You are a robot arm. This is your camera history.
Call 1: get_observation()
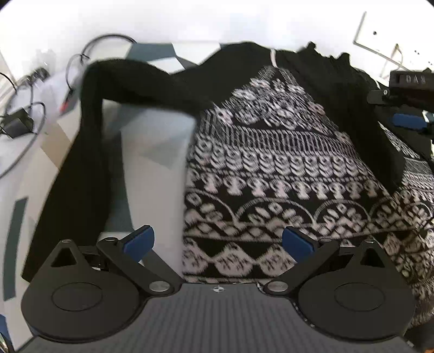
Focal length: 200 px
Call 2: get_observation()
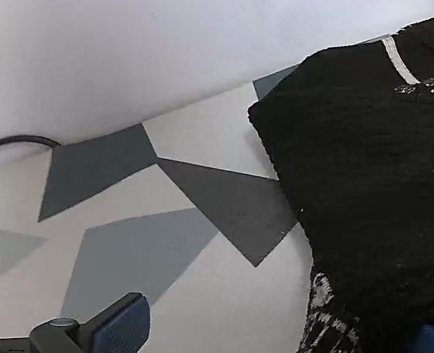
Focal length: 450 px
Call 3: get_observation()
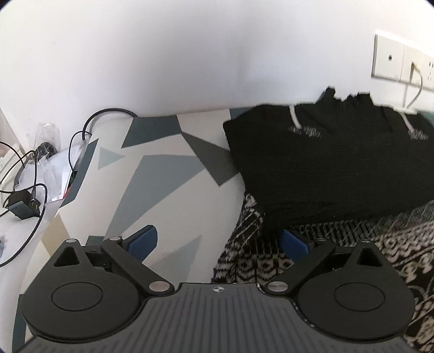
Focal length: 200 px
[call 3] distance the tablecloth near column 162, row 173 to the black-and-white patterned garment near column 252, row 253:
155 millimeters.
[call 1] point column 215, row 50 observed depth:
328 millimeters.
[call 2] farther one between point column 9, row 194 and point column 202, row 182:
Point column 9, row 194.
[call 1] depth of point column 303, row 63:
321 millimeters.
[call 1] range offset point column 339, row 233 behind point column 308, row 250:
80 millimeters.
